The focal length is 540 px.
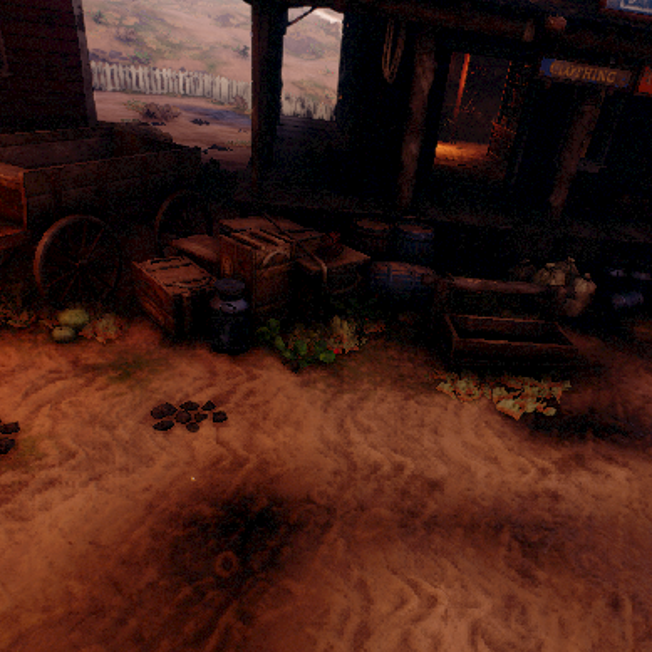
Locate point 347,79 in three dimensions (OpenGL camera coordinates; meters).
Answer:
(0.58, 5.66, -13.44)

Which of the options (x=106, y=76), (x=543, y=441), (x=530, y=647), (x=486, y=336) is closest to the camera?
(x=530, y=647)

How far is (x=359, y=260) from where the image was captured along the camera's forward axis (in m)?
6.99

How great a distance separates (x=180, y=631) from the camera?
319 centimetres

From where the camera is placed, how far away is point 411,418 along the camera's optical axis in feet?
17.7

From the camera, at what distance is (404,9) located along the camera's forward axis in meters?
7.15

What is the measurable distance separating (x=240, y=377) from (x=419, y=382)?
6.55 feet

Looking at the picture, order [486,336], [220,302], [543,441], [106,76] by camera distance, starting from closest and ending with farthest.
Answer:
[543,441] → [220,302] → [486,336] → [106,76]

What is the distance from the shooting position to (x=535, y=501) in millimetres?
4423

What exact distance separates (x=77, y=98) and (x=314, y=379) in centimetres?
857

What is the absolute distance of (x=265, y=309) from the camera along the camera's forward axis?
660 cm

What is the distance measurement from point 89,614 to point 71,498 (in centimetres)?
106

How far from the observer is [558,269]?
8416 mm

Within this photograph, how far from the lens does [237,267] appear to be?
643 centimetres

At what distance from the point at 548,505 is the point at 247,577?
103 inches

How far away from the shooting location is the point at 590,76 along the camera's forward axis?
759cm

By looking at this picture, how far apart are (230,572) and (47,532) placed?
52.8 inches

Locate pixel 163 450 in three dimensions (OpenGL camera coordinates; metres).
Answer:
(-1.40, -1.11, -4.70)

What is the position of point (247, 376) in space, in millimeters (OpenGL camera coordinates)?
(-833, -580, -5864)

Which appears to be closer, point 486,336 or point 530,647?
point 530,647

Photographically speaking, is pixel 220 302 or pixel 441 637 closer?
pixel 441 637

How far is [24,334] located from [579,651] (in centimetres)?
619

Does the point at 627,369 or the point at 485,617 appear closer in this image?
the point at 485,617
